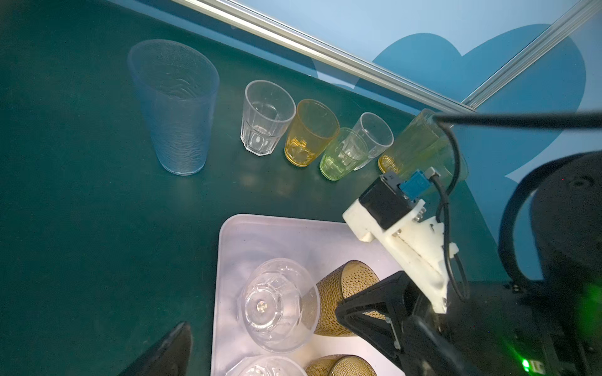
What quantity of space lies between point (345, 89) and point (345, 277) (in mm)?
538

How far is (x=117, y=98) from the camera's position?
319 mm

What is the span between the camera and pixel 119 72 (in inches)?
13.35

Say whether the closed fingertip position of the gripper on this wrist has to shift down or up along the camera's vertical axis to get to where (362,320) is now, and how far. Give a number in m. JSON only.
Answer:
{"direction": "down", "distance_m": 0.051}

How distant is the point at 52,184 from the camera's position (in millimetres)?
246

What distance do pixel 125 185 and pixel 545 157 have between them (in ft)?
3.040

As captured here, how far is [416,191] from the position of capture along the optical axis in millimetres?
149

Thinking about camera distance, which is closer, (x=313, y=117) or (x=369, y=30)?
(x=313, y=117)

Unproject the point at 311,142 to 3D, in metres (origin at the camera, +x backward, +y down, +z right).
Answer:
(-0.351, -0.098, 0.023)

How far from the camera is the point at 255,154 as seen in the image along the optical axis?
1.253 ft

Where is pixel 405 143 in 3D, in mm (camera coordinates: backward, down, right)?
(-455, -125, 234)

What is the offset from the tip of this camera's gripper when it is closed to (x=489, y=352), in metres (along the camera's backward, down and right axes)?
(-0.028, 0.028, 0.113)

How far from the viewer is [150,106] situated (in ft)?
0.677

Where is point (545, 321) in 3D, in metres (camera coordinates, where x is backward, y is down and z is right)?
(-0.115, 0.059, 0.137)

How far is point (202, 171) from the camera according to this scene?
1.073ft

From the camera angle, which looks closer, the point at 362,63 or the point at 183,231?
the point at 183,231

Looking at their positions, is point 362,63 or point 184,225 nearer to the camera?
point 184,225

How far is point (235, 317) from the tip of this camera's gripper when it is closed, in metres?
0.202

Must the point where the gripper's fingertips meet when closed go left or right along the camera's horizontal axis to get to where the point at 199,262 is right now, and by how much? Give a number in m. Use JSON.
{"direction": "left", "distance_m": 0.126}

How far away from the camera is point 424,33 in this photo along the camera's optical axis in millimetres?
541

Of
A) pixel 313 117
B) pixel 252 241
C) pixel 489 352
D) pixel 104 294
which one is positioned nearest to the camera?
pixel 489 352

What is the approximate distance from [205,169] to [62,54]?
25.9 cm

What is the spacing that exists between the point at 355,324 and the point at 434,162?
33.0cm

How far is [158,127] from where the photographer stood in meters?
0.232

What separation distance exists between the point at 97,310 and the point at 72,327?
0.81 inches

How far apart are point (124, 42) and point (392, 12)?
0.565 m

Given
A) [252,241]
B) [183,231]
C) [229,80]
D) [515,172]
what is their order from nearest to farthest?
[183,231], [252,241], [229,80], [515,172]
